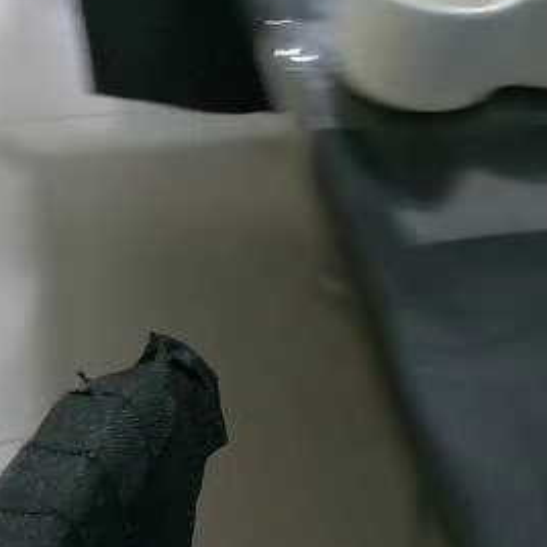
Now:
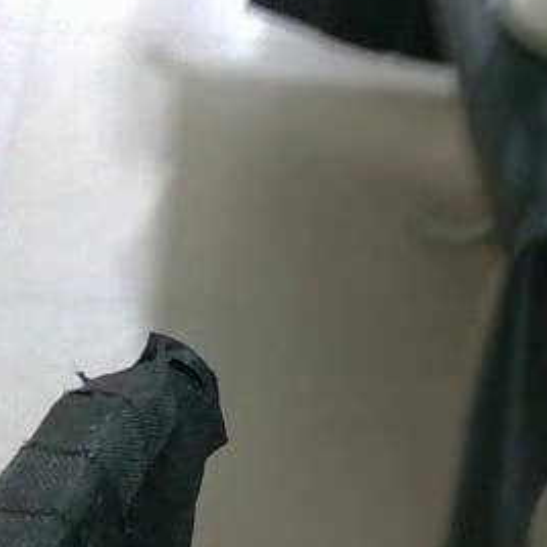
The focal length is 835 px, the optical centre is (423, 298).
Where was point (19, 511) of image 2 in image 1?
on the gripper
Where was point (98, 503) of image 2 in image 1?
on the gripper
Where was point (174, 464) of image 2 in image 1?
on the gripper
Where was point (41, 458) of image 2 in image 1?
on the gripper
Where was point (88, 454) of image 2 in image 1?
on the gripper
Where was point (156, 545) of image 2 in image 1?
on the gripper
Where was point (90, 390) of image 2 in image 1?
on the gripper
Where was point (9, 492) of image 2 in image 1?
on the gripper
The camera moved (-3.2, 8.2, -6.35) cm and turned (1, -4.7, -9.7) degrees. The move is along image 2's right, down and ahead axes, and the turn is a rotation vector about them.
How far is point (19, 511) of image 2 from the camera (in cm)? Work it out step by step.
In image 1: it moves with the camera, so can't triangulate
Estimated depth: about 6.6 cm
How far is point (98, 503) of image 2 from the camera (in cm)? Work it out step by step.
In image 1: it moves with the camera, so can't triangulate
Estimated depth: about 7.0 cm
